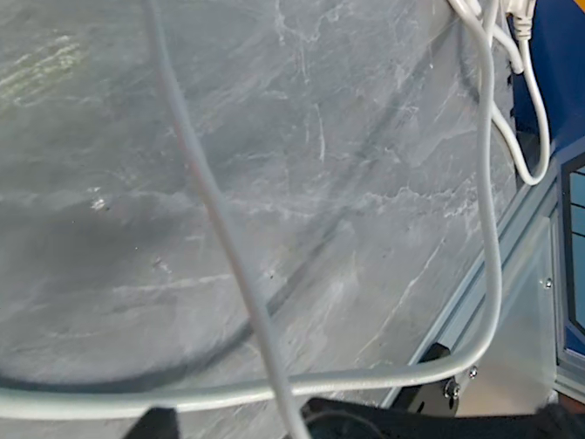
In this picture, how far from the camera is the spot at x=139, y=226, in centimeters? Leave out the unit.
21.6
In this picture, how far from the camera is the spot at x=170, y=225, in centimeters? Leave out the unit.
22.5
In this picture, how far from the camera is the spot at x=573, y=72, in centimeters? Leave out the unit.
45.5
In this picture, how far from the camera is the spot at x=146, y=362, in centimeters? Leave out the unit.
23.7
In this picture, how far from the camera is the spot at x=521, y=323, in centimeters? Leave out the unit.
54.5
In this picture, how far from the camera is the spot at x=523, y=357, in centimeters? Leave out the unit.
57.4
